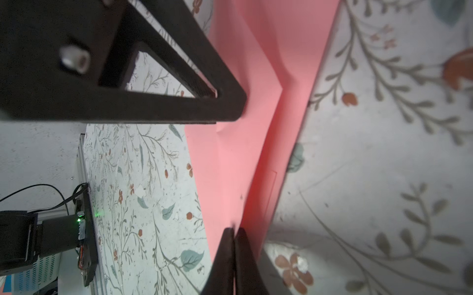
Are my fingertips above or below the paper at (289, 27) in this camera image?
Below.
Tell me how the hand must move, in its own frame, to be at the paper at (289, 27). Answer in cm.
right 2.9 / up 9.9 / forward 4.0
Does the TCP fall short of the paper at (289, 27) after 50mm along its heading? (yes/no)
No.
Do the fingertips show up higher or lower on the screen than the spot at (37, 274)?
Higher.
